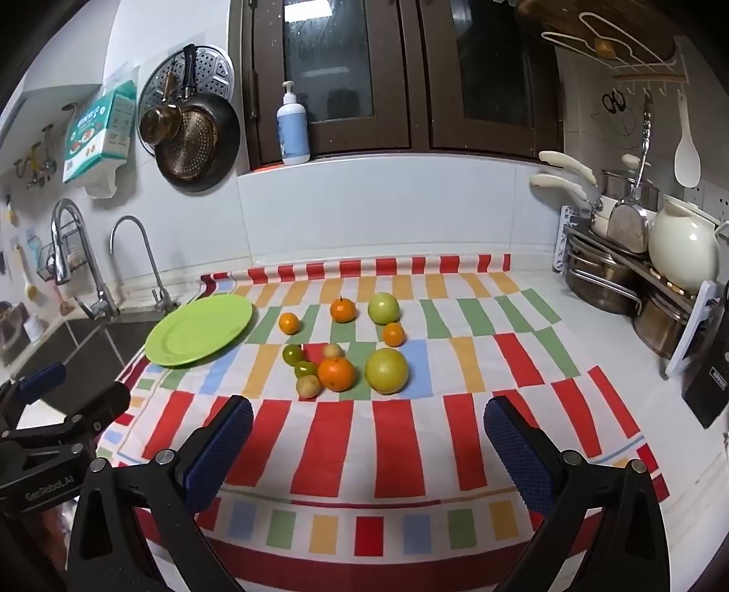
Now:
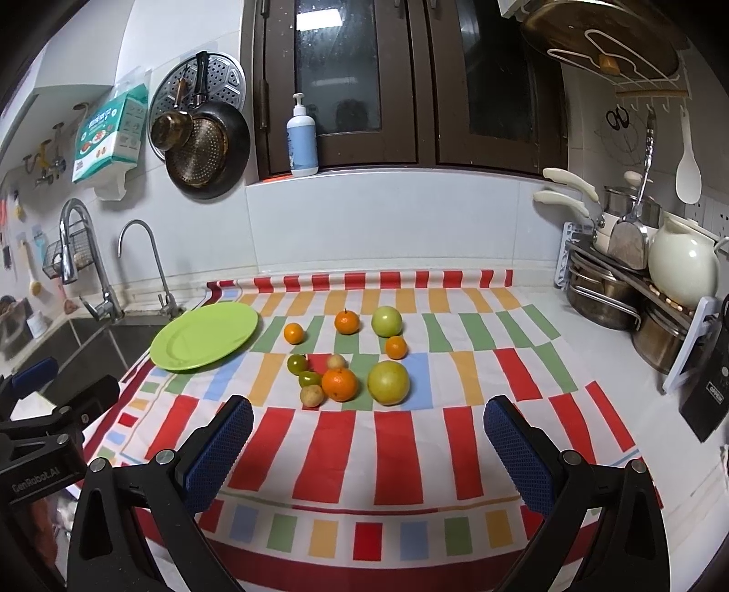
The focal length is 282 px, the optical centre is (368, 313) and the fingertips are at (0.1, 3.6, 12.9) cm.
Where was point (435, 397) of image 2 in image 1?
[435, 385]
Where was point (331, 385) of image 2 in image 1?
[328, 374]
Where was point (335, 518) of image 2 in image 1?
[335, 513]
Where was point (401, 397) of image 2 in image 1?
[400, 385]
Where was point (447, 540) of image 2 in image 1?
[450, 533]
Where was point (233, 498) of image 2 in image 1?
[230, 494]
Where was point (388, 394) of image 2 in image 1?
[386, 382]
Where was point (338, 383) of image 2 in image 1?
[334, 372]
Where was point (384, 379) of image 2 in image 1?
[382, 367]
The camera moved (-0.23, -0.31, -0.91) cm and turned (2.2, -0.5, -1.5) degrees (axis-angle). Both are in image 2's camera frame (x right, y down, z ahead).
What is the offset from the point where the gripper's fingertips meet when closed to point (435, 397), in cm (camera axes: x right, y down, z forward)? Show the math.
In image 1: (435, 385)
Lens distortion: small
Without the rotation = (435, 385) rotated by (-2.2, 0.5, 1.5) degrees = (436, 399)
Shift in y = 399 - 397 = 2 px, too small to triangulate
Depth by eye ≈ 32.2 cm
Right of the camera ≈ 8.1 cm
Down from the camera ≈ 10.1 cm
From the fingertips = (right, down, depth) - fingertips = (8.1, 10.1, 32.2) - (0.1, 3.6, 12.9) = (8.0, 6.5, 19.3) cm
If I closed now, would that point be between the fingertips? no
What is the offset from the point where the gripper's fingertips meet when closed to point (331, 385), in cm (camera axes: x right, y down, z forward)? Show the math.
In image 1: (328, 374)
Lens distortion: small
Without the rotation = (328, 374) rotated by (-2.2, 0.5, 1.5) degrees = (328, 384)
Shift in x = 328 - 331 = -3 px, too small to triangulate
Depth by eye ≈ 31.2 cm
Right of the camera ≈ -4.2 cm
Down from the camera ≈ 8.1 cm
From the fingertips = (right, down, depth) - fingertips = (-4.2, 8.1, 31.2) - (0.1, 3.6, 12.9) = (-4.3, 4.5, 18.3) cm
If I closed now, would that point be between the fingertips? no
